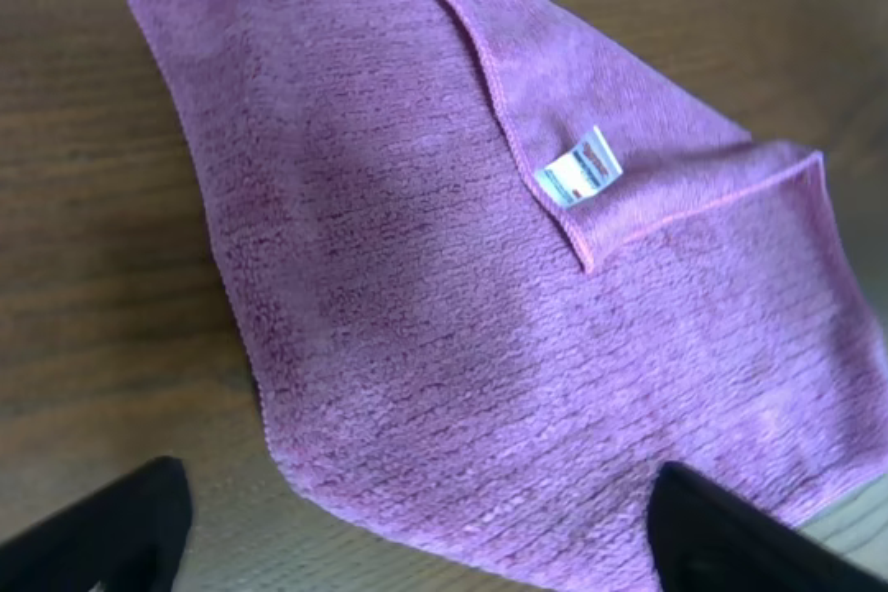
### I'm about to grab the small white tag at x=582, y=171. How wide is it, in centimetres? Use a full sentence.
A grasp on the small white tag at x=582, y=171 requires a jaw opening of about 2.1 centimetres.

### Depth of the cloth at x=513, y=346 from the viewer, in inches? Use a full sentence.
Relative to the camera, the cloth at x=513, y=346 sits at a depth of 8.0 inches.

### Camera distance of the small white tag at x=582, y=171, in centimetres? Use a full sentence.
The small white tag at x=582, y=171 is at a depth of 22.7 centimetres.

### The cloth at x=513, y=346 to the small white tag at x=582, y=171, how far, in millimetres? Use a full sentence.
The segment joining the cloth at x=513, y=346 and the small white tag at x=582, y=171 has a length of 83 millimetres.

